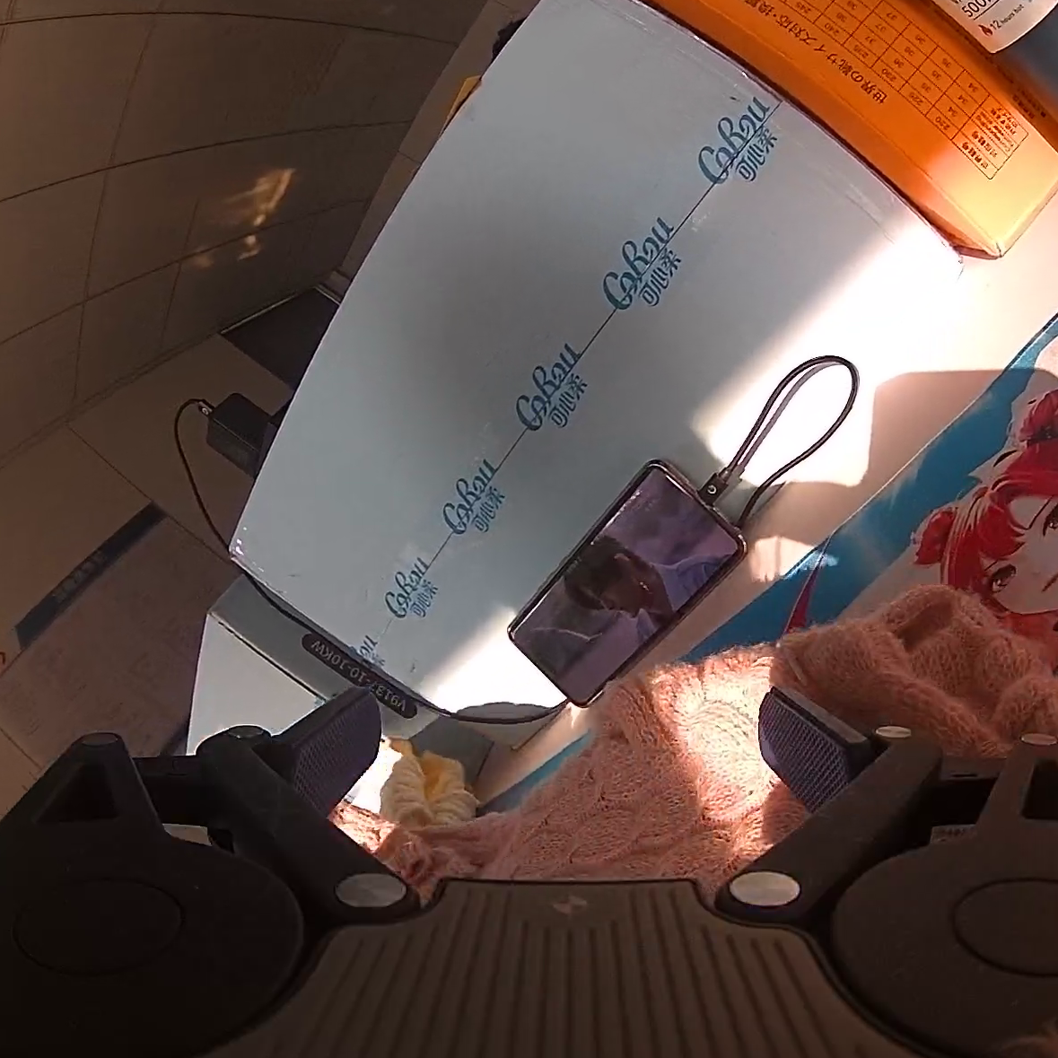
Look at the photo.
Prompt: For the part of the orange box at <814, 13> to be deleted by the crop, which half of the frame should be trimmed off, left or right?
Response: Right

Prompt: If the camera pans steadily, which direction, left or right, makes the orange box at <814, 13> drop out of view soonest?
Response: Left

